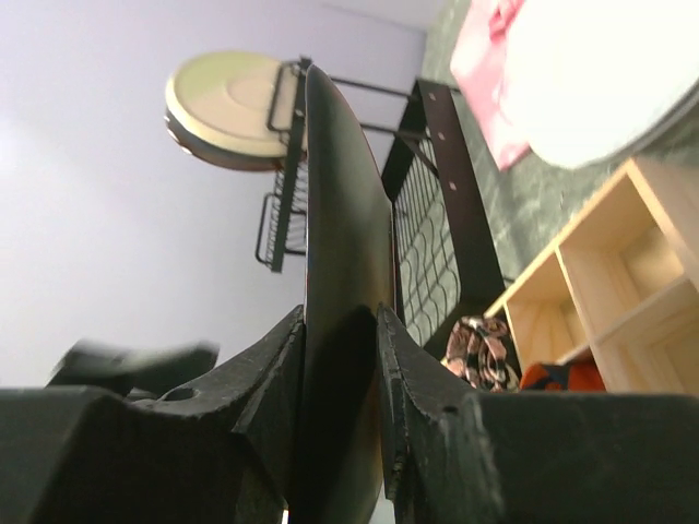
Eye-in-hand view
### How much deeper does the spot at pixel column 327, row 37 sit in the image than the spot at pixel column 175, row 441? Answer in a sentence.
Relative to the spot at pixel column 175, row 441, the spot at pixel column 327, row 37 is further back by 83.7cm.

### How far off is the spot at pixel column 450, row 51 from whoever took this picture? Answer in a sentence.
The distance from the camera to the spot at pixel column 450, row 51 is 72.2cm.

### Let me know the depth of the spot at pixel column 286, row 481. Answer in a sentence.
The picture puts the spot at pixel column 286, row 481 at a depth of 9.8cm.

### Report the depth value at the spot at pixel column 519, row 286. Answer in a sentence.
The scene depth at the spot at pixel column 519, row 286 is 34.4cm.

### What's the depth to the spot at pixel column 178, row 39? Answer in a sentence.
From the viewpoint of this photo, the spot at pixel column 178, row 39 is 83.1cm away.

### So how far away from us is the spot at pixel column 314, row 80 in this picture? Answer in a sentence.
Relative to the camera, the spot at pixel column 314, row 80 sits at a depth of 15.7cm.

